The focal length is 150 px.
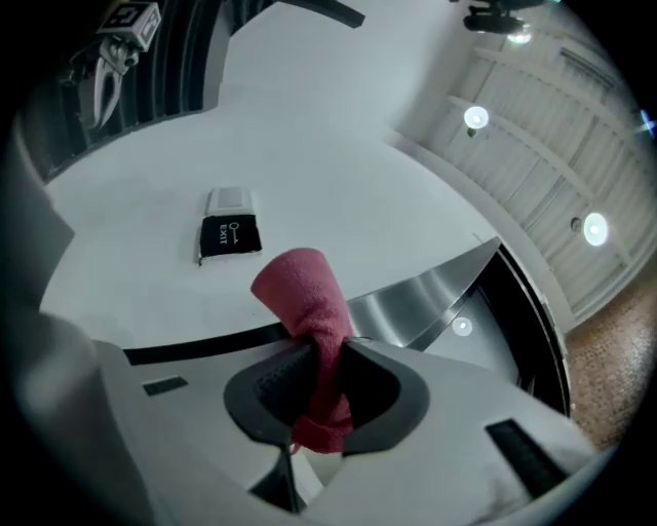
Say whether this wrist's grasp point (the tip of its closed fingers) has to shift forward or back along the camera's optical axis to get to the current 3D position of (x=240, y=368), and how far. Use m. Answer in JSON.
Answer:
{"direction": "back", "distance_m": 0.052}

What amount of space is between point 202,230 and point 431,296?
0.380 metres

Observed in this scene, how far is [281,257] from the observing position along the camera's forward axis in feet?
0.379

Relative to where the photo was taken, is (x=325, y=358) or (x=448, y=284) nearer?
(x=325, y=358)

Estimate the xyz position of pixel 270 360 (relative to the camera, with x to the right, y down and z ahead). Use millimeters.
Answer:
(-30, 51, 66)

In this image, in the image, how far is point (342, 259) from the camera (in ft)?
0.865

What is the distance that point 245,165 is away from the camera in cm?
36.9

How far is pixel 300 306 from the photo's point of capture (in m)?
0.106

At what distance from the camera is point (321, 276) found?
0.370 feet

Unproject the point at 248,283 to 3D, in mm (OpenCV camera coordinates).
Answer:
(-107, 34, 188)

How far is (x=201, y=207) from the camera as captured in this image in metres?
0.236

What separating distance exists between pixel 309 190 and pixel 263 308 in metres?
0.309

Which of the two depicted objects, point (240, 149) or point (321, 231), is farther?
point (240, 149)

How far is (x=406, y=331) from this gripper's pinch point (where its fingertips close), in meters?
0.124

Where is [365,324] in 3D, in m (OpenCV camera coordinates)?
(0.040, 0.074, 0.160)

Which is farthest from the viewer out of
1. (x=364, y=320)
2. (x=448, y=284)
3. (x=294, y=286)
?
(x=448, y=284)

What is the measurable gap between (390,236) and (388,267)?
106 millimetres

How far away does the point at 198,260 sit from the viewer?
180mm

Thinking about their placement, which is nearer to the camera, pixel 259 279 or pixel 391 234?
pixel 259 279

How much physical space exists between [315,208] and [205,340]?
0.305 metres

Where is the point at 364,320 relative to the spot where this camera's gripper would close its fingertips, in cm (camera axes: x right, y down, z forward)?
(4.6, 1.7, 5.6)

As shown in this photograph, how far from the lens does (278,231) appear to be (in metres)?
0.258

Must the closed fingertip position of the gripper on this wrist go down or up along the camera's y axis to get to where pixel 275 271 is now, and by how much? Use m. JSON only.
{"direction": "up", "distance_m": 0.042}

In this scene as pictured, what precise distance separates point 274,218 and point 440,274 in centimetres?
34.6

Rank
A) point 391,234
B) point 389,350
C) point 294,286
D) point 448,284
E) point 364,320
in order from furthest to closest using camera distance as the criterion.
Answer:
point 391,234 → point 448,284 → point 364,320 → point 294,286 → point 389,350

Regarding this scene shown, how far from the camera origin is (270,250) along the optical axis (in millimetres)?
229

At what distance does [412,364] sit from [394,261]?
10.49 inches
